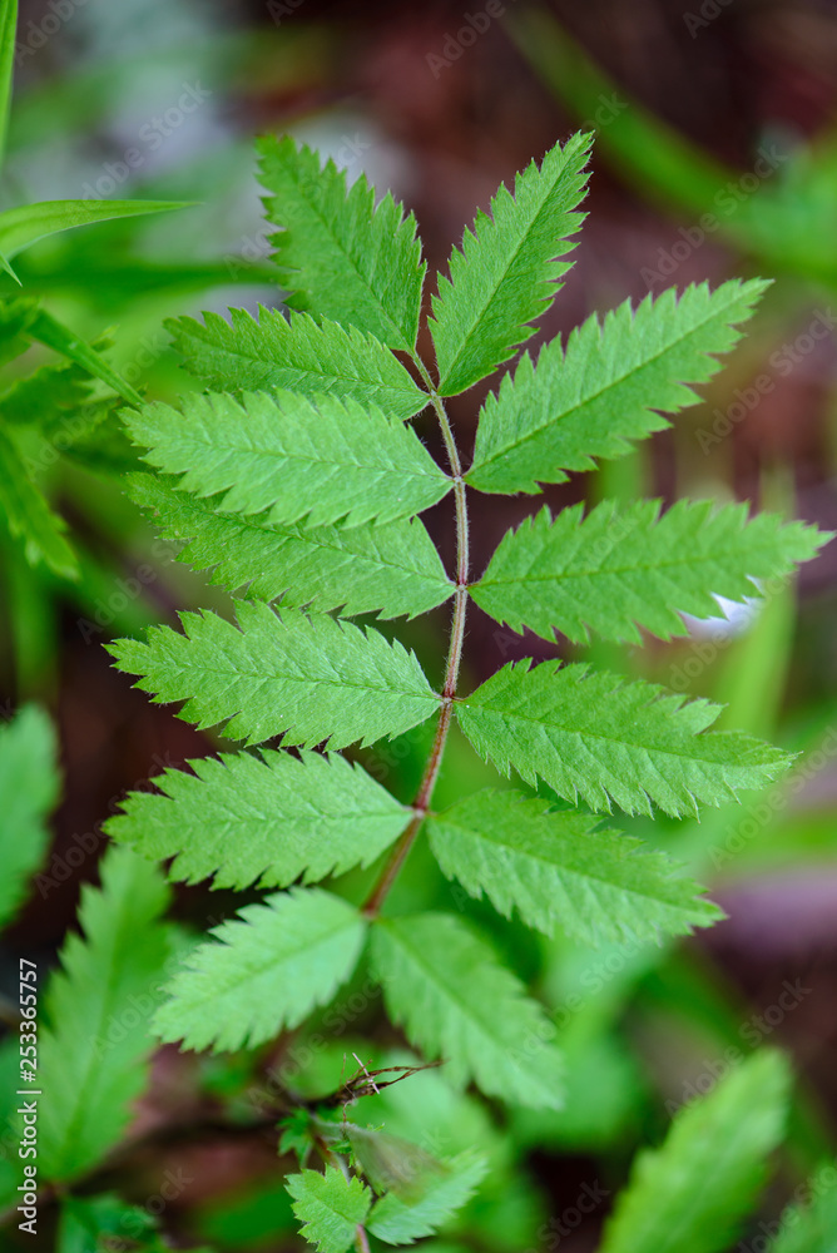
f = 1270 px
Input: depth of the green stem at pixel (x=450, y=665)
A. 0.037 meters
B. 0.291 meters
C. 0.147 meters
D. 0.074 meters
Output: C.
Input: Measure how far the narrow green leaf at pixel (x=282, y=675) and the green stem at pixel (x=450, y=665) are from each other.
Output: 0.020 meters
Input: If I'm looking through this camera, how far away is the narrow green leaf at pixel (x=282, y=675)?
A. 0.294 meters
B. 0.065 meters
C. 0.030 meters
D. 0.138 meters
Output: D.
